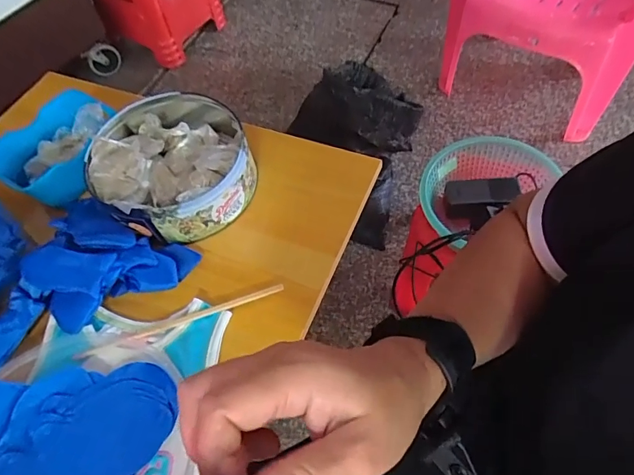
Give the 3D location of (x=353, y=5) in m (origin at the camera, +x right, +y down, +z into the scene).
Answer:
(0.124, -0.781, 1.466)

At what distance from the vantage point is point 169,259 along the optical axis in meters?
0.517

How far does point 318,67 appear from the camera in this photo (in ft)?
4.442

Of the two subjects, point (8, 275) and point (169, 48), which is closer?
point (8, 275)

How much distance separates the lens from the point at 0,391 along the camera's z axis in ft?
1.460

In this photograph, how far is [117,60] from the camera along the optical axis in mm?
1370

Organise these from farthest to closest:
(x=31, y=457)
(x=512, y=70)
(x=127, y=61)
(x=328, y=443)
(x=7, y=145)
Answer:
(x=127, y=61) → (x=512, y=70) → (x=7, y=145) → (x=31, y=457) → (x=328, y=443)

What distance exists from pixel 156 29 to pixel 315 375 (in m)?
1.347

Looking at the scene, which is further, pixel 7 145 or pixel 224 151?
pixel 7 145

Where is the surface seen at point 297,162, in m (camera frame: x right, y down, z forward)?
(-0.026, -0.102, 0.597)

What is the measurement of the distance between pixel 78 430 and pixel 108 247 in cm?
18.7

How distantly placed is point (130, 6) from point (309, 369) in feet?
4.456

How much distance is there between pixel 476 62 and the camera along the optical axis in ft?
4.206

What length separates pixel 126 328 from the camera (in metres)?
0.495

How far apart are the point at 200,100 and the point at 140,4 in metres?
0.871

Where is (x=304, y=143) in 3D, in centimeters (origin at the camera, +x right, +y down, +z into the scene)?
(-1.7, -13.0, 60.5)

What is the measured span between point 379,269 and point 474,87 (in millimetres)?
637

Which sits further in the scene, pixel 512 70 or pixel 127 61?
pixel 127 61

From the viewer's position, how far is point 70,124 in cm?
60.5

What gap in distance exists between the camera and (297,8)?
1.481 metres

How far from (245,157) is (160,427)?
30.6 cm

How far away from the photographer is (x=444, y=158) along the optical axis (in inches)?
29.58

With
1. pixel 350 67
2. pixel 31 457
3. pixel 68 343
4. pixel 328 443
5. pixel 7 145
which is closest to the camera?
pixel 328 443
